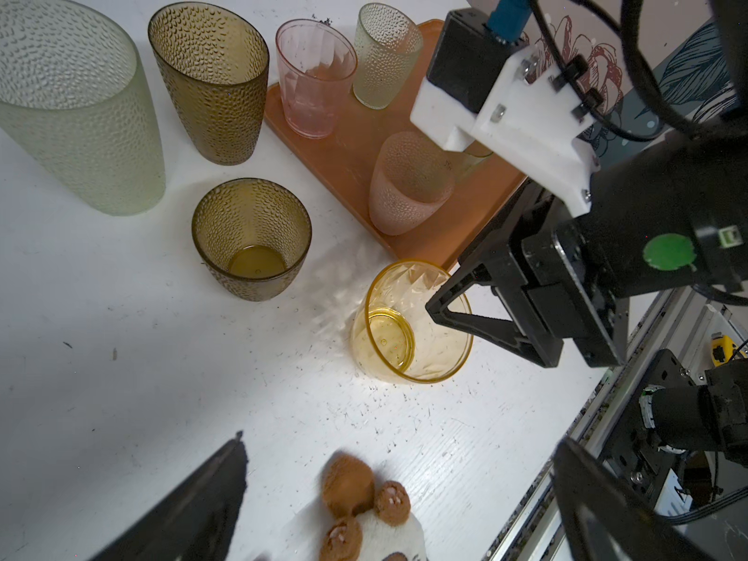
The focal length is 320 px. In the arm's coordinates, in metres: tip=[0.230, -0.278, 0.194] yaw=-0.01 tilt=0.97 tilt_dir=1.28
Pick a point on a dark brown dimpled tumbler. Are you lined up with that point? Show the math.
Dark brown dimpled tumbler: at (212, 53)
Going straight down, the gripper lands at: (309, 444)
Error right in the image: about -0.121 m
Error up in the image: about 0.280 m
Image right, in the arm's axes = (cos(yaw), sin(yaw)) = (cos(-0.01), sin(-0.01)) = (1.000, -0.010)
Image up, in the arm's axes = (-sin(yaw), cos(yaw)) = (0.010, 1.000)
Move = error right * image right + error up * image up = -0.121 * (1.000, -0.010) + 0.280 * (0.010, 1.000) = (-0.118, 0.281) m
Target = tip + move = (0.230, -0.278) + (-0.118, 0.281) = (0.112, 0.003) m
Length of the move = sqrt((-0.118)^2 + 0.281^2) = 0.305 m
Lined up (within 0.02 m)? 0.305 >= 0.02, so no
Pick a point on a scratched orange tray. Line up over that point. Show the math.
Scratched orange tray: at (340, 156)
Going straight down, the gripper lands at: (309, 444)
Error right in the image: about 0.003 m
Error up in the image: about 0.270 m
Image right, in the arm's axes = (cos(yaw), sin(yaw)) = (cos(-0.01), sin(-0.01)) = (1.000, -0.010)
Image up, in the arm's axes = (-sin(yaw), cos(yaw)) = (0.010, 1.000)
Move = error right * image right + error up * image up = 0.003 * (1.000, -0.010) + 0.270 * (0.010, 1.000) = (0.006, 0.270) m
Target = tip + move = (0.230, -0.278) + (0.006, 0.270) = (0.236, -0.008) m
Length of the move = sqrt(0.006^2 + 0.270^2) = 0.270 m
Lined up to begin with (within 0.02 m)? 0.270 >= 0.02, so no
